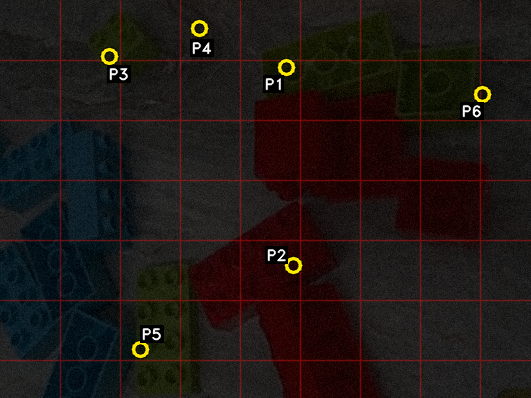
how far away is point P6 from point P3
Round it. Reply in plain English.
Close to 0.20 m.
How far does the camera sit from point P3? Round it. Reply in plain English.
The depth is 0.37 m.
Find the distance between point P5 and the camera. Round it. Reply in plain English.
I'd estimate 0.32 m.
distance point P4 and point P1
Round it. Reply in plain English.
roughly 0.08 m
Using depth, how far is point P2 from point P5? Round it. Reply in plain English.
0.09 m or so.
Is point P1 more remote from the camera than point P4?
No.
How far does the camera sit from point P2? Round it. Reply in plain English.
0.29 m from the camera.
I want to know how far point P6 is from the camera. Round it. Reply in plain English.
Point P6 sits about 0.30 m away.
